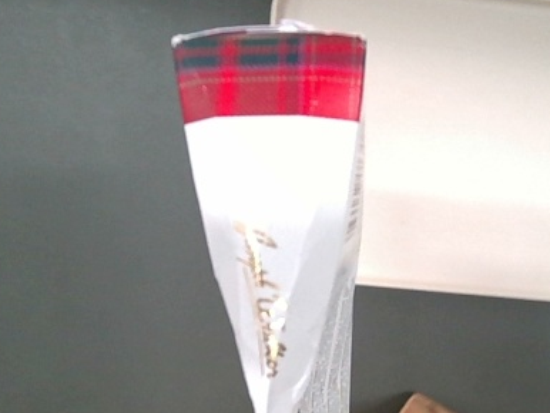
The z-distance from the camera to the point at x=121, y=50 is 505 mm.
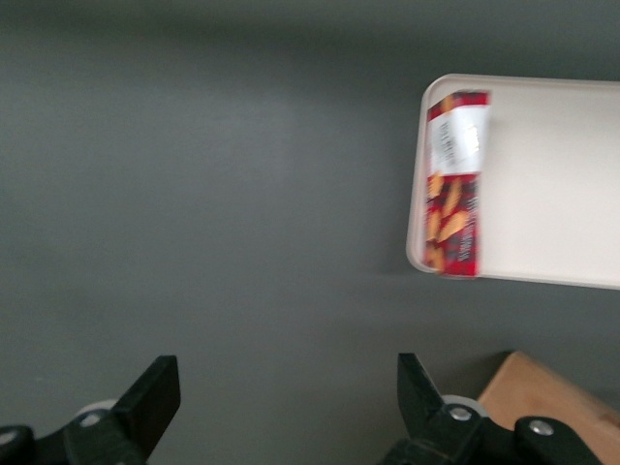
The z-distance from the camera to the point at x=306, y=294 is 559 mm.
